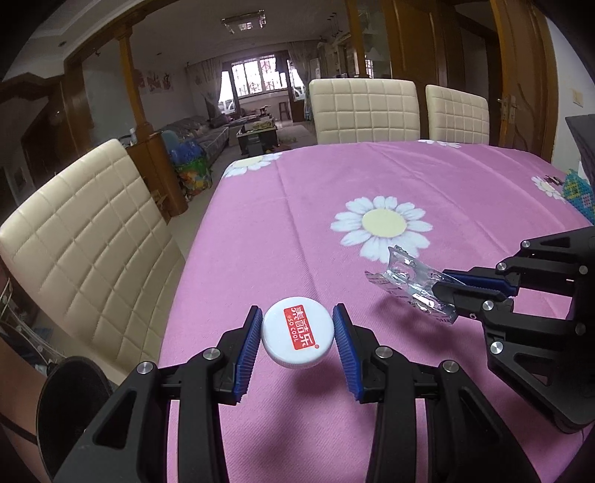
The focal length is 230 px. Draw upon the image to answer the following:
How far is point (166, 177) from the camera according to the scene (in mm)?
1848

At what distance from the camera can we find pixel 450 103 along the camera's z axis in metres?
0.618

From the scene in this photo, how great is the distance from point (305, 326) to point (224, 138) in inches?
176.14

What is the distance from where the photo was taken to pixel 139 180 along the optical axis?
0.436 metres

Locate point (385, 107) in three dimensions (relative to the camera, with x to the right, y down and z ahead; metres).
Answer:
(0.303, -0.503, 0.634)

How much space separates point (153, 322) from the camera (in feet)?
1.415

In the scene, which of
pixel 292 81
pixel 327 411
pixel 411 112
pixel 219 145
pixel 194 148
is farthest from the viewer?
pixel 292 81

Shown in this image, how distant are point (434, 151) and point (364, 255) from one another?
0.460m

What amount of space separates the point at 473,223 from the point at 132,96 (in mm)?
2452

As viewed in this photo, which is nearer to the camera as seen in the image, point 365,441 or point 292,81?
point 365,441

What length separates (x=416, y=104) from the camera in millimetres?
612

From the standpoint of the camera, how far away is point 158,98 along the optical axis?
2.802 meters

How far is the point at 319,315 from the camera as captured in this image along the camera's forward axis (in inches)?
4.59

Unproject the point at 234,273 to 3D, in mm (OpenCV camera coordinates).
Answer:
(-70, 23, 244)

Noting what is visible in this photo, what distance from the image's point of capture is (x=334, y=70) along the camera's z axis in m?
3.465

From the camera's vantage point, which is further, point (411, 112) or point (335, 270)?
point (411, 112)

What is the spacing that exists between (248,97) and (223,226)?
5803mm

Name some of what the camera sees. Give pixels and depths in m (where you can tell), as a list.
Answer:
- blister pack [411,286]: 0.138 m
- colourful patterned box [580,193]
- white bottle cap [296,334]: 0.110 m
- table [335,193]: 0.347 m
